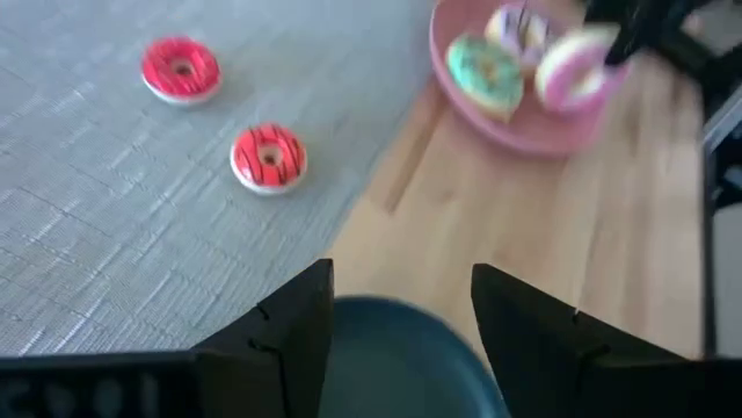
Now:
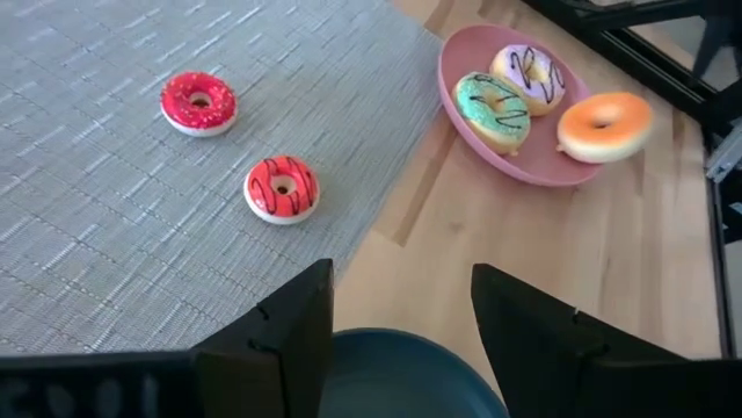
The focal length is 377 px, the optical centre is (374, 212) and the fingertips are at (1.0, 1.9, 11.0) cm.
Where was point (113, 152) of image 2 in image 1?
[95, 122]
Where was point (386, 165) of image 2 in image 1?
[376, 133]
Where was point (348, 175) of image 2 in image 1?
[336, 144]
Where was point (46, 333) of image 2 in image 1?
[39, 303]
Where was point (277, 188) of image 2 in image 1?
[263, 158]
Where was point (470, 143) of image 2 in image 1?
[462, 111]
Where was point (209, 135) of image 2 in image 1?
[193, 104]
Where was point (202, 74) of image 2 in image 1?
[182, 40]
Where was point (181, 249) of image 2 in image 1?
[169, 219]
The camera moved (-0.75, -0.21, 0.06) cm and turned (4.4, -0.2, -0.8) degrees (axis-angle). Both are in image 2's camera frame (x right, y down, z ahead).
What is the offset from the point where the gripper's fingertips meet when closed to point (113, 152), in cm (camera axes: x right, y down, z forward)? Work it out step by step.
Match in image 1: (95, 122)
Lens distortion: small
With the camera's turn undone = (95, 122) rotated by (-4.4, 0.2, 0.8) degrees = (102, 149)
Disparity in x = 102 - 113 = -11 px
Pixels from centre = 102 - 374 = -272 px
Depth = (focal length × move right - pixels from centre × move ahead) / disparity = (377 × (-0.75) - (-272) × 0.06) / (-11) = (-282.75 - (-16.32)) / (-11) = -266.43 / (-11) = 24.2 cm
Right of the camera ≈ -17.0 cm
Down from the camera ≈ -3.9 cm
From the fingertips = (right, down, depth) - fingertips = (-17.0, -3.9, 24.2) - (1.0, 1.9, 11.0) = (-18.0, -5.8, 13.2) cm
Is that point where the fingertips would close? no
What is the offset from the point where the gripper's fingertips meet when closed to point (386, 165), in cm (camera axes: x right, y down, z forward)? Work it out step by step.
Match in image 1: (376, 133)
Lens distortion: small
With the camera's turn undone = (376, 133) rotated by (-4.4, 0.2, 0.8) degrees = (378, 163)
Disparity in x = 378 - 386 = -8 px, too small to triangulate
Depth ≈ 32.6 cm
Right of the camera = (x - centre x) × depth / focal length = (386 - 374) × 32.6 / 377 = 1.0 cm
Down from the camera = (y - centre y) × depth / focal length = (165 - 212) × 32.6 / 377 = -4.1 cm
From the fingertips = (right, down, depth) - fingertips = (1.0, -4.1, 32.6) - (1.0, 1.9, 11.0) = (0.0, -6.0, 21.6) cm
Is that point where the fingertips would close? no
